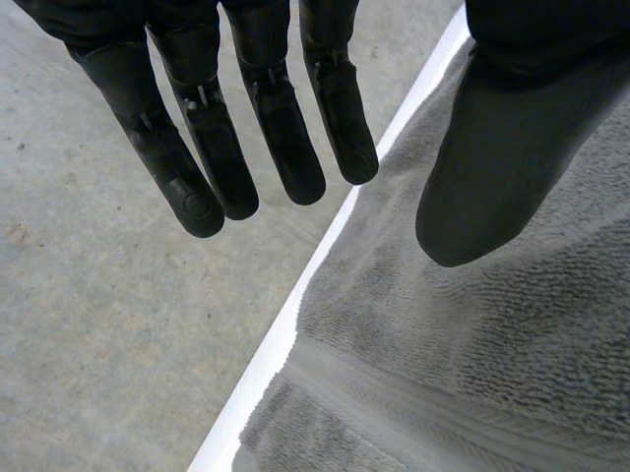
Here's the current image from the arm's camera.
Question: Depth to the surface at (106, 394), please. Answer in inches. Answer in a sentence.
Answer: Looking through the camera, the surface at (106, 394) is about 23 inches away.

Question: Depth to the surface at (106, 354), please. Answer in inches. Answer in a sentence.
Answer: Looking through the camera, the surface at (106, 354) is about 23 inches away.

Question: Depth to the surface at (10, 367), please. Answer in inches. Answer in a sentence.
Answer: Looking through the camera, the surface at (10, 367) is about 22 inches away.

